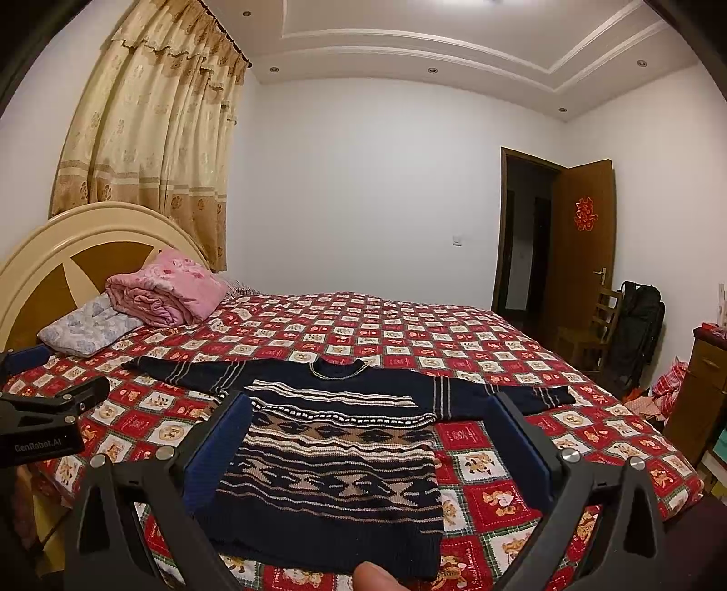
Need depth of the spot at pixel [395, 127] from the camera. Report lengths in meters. ~2.18 meters
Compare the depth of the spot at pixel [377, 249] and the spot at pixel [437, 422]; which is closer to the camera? the spot at pixel [437, 422]
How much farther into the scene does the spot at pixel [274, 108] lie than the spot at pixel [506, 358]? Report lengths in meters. ~1.22 meters
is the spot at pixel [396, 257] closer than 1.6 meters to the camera nope
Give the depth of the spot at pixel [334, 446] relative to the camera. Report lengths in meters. ~0.43 meters
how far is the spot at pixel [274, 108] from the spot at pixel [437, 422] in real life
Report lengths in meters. ~2.90 meters
